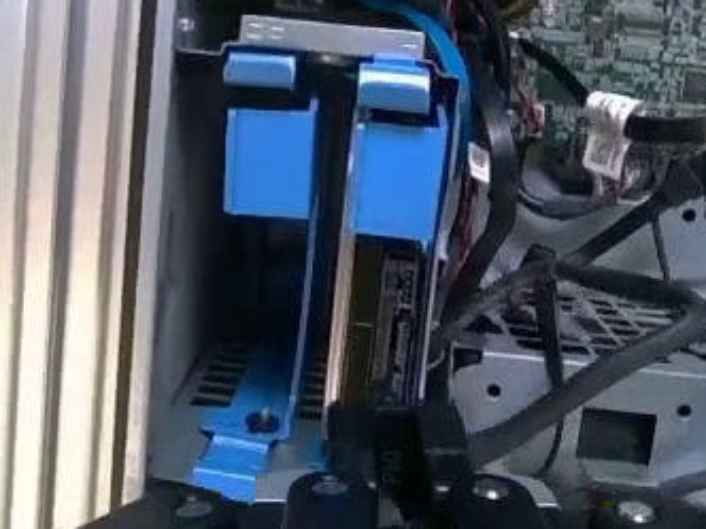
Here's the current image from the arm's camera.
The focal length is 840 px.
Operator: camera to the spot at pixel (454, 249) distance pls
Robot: It's roughly 27cm from the lens.
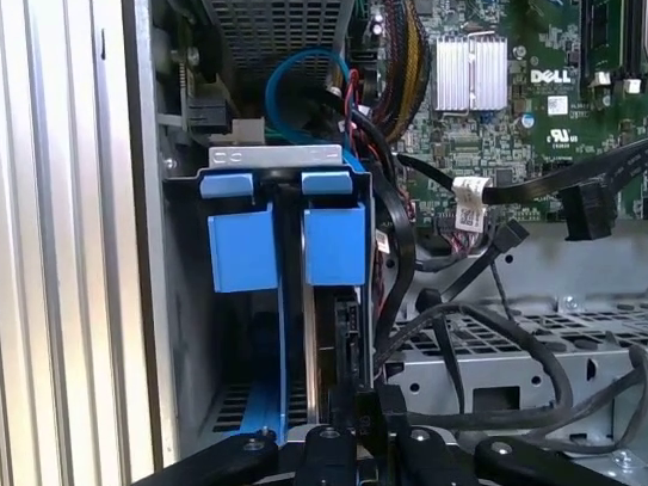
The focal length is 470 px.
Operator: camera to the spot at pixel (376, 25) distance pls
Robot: It's roughly 28cm from the lens.
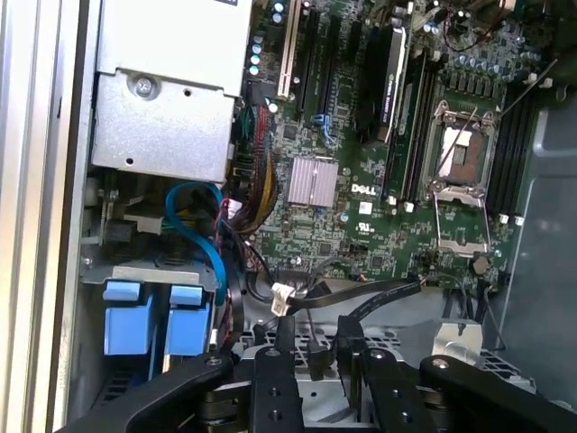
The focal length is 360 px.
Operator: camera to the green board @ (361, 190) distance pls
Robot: It's roughly 35cm from the lens.
